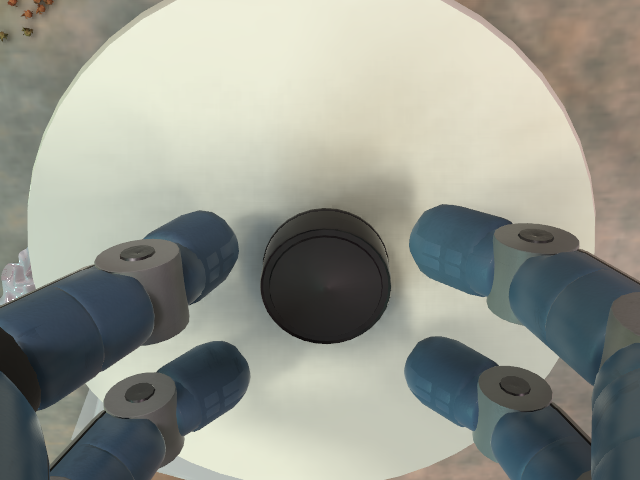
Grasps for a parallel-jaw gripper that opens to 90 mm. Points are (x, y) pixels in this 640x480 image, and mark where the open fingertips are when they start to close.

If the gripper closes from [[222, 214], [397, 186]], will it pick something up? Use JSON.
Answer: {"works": false, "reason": "slips"}

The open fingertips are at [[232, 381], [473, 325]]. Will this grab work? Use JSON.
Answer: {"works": false, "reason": "misses"}

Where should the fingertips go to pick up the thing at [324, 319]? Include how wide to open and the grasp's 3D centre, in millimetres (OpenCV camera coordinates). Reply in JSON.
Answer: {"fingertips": [[230, 271], [426, 270]], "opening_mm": 59, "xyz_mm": [2, 9, 158]}

